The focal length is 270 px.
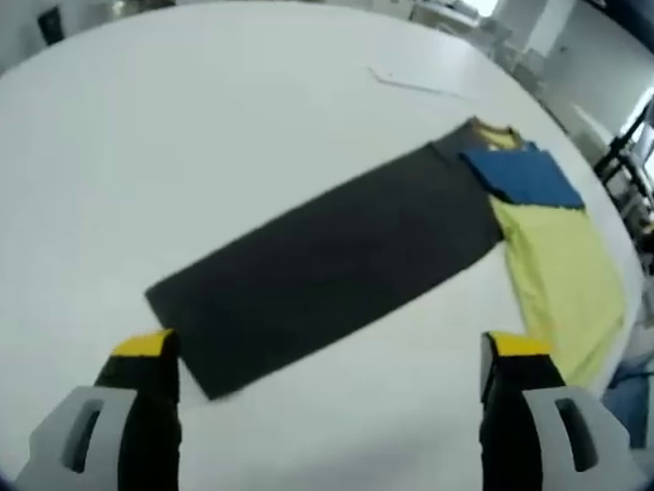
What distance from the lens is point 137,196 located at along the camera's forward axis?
18.5cm

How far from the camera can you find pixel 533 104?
60.4cm

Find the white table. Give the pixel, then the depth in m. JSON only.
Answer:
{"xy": [166, 115], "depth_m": 0.237}

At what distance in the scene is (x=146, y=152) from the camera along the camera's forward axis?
0.684ft

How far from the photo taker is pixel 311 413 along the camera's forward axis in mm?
144

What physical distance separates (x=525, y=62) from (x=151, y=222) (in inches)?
157.53

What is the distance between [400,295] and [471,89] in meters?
0.54

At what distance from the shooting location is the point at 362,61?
393mm

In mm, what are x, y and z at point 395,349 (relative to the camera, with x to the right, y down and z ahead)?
(47, 73, 174)

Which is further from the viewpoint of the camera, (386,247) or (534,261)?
(534,261)

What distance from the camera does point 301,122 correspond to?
268 millimetres

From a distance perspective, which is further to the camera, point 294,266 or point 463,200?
point 463,200

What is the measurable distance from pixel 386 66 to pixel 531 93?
3.26 meters

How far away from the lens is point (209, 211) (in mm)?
195

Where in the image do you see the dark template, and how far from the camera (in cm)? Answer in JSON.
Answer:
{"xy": [330, 261], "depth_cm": 19.6}

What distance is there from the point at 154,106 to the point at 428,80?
1.519 ft

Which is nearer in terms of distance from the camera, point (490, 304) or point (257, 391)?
point (257, 391)

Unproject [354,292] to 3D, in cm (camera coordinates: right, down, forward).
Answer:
(2.0, 3.4, 18.8)

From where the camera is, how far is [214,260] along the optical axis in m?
0.18
